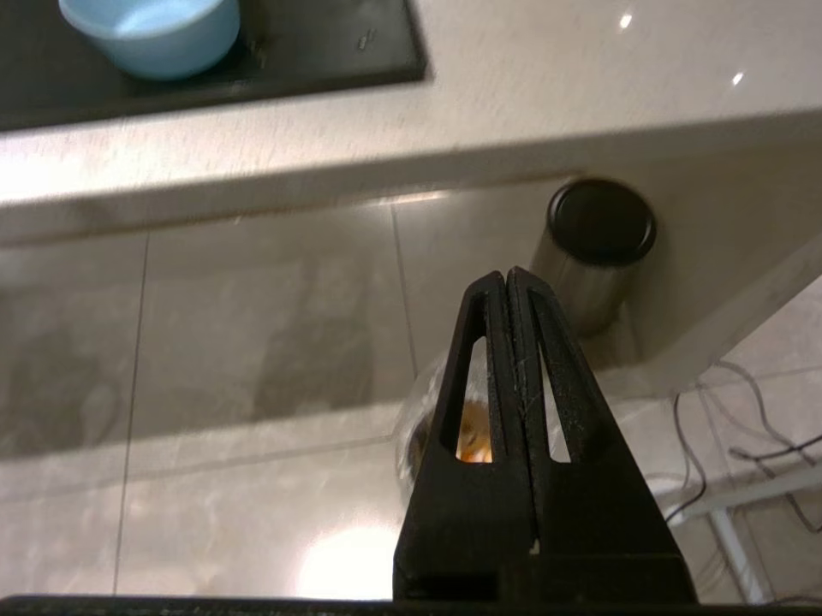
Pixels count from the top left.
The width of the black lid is 20.1 centimeters.
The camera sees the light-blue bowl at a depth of 37.8 centimeters.
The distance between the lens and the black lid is 101.0 centimeters.
